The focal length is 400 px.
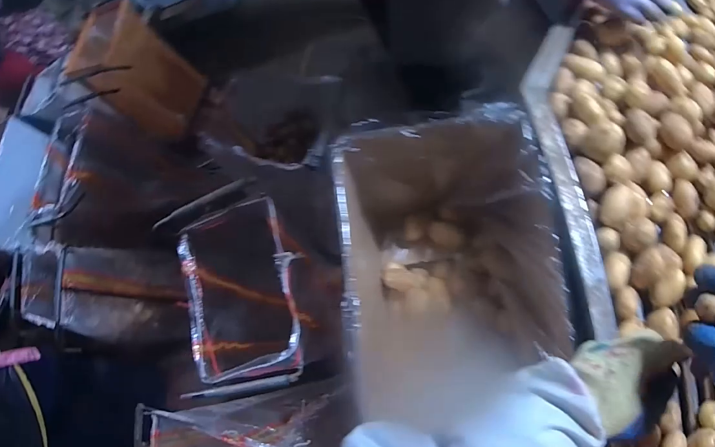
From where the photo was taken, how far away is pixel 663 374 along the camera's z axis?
242mm

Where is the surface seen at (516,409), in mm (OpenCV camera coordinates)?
(120, 141, 261)

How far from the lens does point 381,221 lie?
64.5 cm

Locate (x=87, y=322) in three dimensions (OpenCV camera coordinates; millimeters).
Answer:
(-659, 206, 771)

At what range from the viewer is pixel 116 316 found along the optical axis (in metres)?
0.925

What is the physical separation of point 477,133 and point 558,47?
17.5 centimetres

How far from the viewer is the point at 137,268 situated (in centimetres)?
99.7

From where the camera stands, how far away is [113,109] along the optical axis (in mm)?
947

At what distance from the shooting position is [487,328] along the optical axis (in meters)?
0.607

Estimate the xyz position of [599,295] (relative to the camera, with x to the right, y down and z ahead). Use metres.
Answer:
(0.246, 0.069, 0.347)

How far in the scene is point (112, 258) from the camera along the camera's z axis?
935mm

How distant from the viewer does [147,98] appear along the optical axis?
1001 mm

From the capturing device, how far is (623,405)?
242 mm
